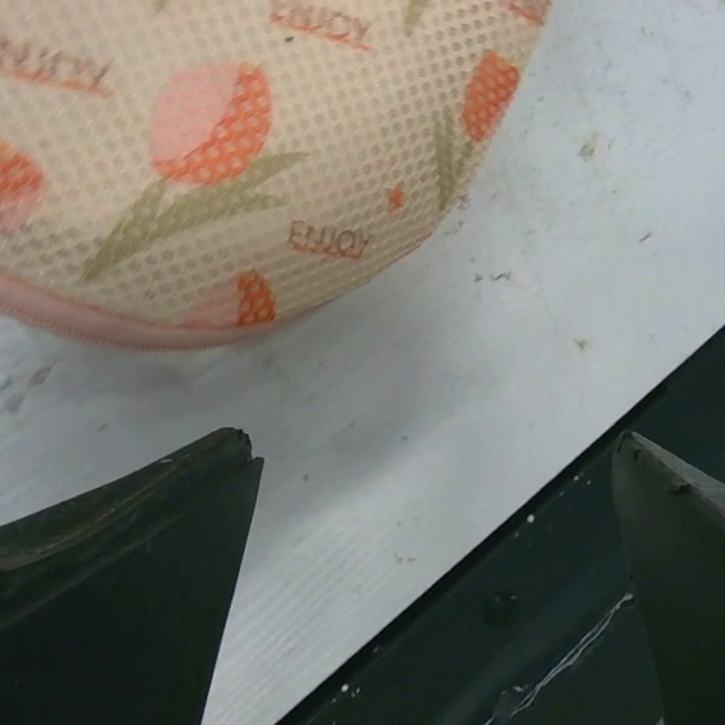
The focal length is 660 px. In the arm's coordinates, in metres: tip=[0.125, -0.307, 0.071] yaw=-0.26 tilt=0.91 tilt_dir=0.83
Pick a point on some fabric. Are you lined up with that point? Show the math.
Fabric: pixel (182, 159)
Where the gripper would land if it went straight down: (337, 405)
Error right in the image ≈ -0.049 m
Error up in the image ≈ 0.060 m
Image right, in the arm's axes = (cos(yaw), sin(yaw)) = (cos(-0.26), sin(-0.26)) = (0.966, -0.257)
Image up, in the arm's axes = (-sin(yaw), cos(yaw)) = (0.257, 0.966)
Move = error right · image right + error up · image up = -0.049 · (0.966, -0.257) + 0.060 · (0.257, 0.966) = (-0.032, 0.071) m
Goal = tip + move = (0.125, -0.307) + (-0.032, 0.071) = (0.093, -0.236) m
Length of the move = √((-0.032)² + 0.071²) = 0.078 m
Lined up (within 0.02 m)? 0.078 ≥ 0.02, so no
